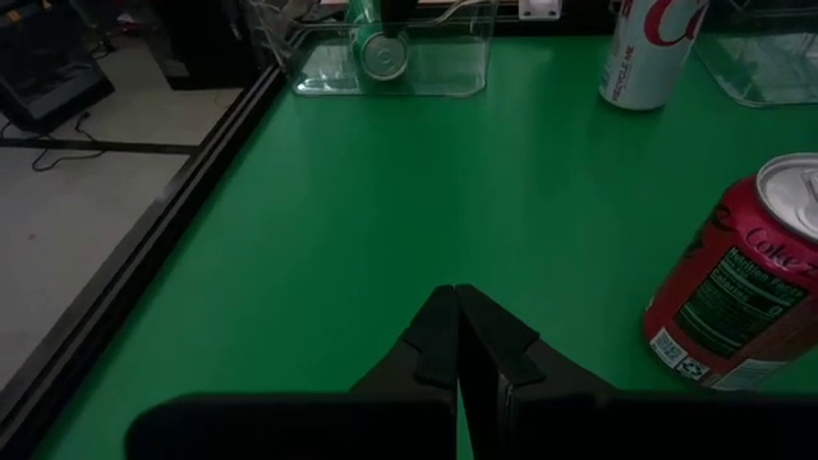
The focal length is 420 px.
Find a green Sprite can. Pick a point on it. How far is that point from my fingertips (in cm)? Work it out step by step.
Where the fingertips would meet: at (450, 306), depth ≈ 11.0 cm
Green Sprite can: at (378, 50), depth ≈ 43.5 cm
Forward = object depth - fingertip depth = 43.5 - 11.0 = 32.5 cm
Right of the fingertips ≈ -4.5 cm
Down from the fingertips ≈ -21.2 cm
Straight-line distance = sqrt(forward^2 + right^2 + down^2) = sqrt(32.5^2 + (-4.5)^2 + (-21.2)^2) = 39.1 cm
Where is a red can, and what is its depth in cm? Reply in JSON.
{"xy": [731, 314], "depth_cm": 18.4}
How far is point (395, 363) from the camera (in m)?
0.065
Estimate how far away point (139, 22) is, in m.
2.123
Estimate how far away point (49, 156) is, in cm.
198.2
